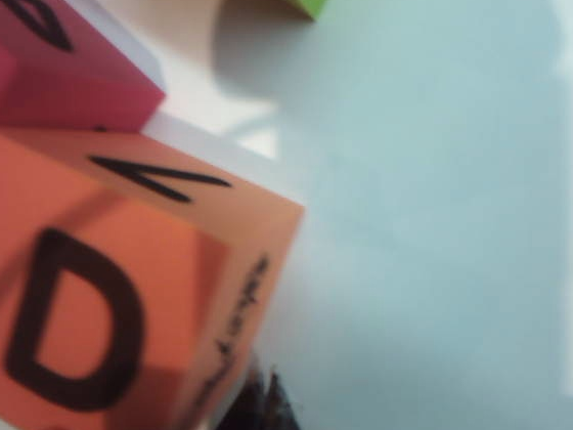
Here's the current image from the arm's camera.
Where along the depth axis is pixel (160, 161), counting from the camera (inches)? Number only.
4.3

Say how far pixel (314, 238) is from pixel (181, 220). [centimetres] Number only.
5.3

